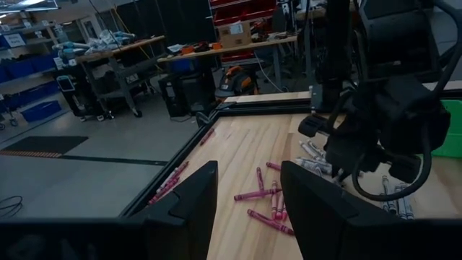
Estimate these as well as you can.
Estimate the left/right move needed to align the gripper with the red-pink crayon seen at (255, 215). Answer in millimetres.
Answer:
right: 29 mm
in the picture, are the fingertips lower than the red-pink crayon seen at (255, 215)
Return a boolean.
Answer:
false
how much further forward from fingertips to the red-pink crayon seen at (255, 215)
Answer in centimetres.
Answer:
~22.7 cm
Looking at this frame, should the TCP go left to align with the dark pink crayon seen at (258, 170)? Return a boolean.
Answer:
false
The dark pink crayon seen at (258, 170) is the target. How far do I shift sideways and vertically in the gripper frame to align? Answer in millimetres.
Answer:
right: 45 mm, down: 193 mm
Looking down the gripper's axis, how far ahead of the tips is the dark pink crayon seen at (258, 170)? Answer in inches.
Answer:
~13.7 in
